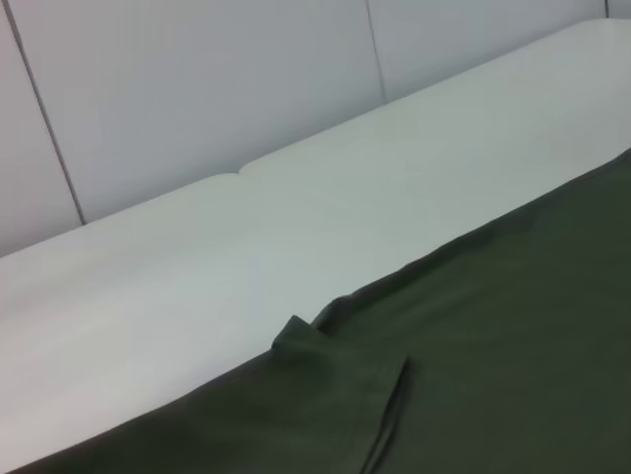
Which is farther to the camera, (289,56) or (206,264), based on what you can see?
(289,56)

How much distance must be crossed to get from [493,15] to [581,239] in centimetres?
56.1

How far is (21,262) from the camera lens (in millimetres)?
779

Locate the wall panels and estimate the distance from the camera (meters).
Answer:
(186, 42), 0.855 meters

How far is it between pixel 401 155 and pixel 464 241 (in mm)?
228

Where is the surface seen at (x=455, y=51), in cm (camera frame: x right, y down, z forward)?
(17.8, -23.4, 104.8)

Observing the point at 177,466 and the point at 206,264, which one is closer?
the point at 177,466

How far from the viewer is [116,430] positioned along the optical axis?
1.596ft

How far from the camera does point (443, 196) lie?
2.324 feet

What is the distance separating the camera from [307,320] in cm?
56.6

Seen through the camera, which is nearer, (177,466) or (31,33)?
(177,466)

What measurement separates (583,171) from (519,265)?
0.543 feet

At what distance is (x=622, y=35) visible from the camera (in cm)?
104.4

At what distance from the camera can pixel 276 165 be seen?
2.888ft

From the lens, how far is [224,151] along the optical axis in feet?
3.00

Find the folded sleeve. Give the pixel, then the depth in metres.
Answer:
(352, 374), 0.485 metres

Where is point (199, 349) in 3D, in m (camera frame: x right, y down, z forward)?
(-0.076, 0.074, 0.562)

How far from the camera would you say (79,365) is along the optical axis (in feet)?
1.91

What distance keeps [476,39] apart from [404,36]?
11.7cm
